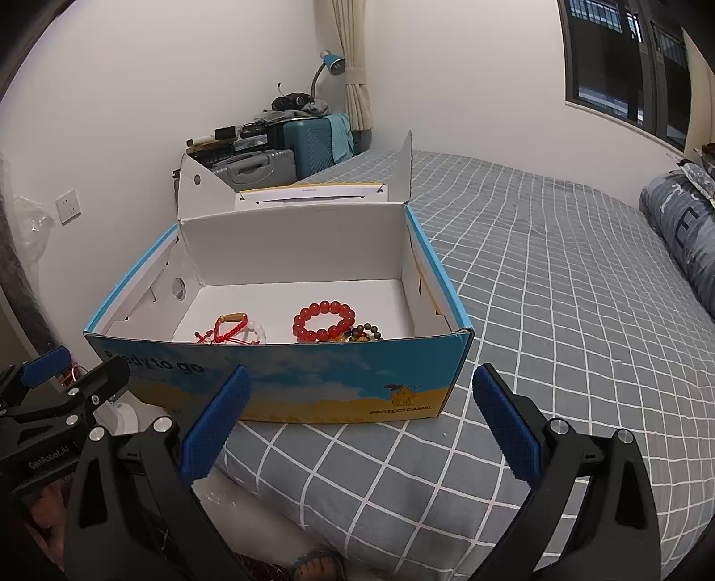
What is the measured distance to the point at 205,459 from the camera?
0.203 feet

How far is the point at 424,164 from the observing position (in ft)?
3.534

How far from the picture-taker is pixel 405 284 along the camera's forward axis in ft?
1.245

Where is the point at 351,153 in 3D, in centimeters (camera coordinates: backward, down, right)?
(-126.1, -68.5, -6.5)

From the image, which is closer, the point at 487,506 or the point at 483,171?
the point at 487,506

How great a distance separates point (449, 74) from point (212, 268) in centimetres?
128.4

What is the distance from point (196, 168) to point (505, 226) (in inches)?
27.95

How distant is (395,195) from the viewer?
46.4cm

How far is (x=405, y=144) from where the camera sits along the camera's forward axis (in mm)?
383

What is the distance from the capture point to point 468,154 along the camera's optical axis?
1126 millimetres

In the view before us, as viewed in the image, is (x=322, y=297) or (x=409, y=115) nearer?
(x=322, y=297)

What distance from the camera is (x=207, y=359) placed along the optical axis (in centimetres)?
16.9

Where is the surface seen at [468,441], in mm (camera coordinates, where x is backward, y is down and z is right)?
(-208, 135, 93)

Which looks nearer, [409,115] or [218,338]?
[218,338]

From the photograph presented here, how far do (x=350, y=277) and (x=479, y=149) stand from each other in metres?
1.081

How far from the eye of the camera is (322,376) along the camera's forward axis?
18.4 centimetres

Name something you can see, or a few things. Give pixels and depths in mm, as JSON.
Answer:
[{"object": "bed", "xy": [558, 278], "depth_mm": 435}]

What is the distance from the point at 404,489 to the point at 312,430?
0.098 m
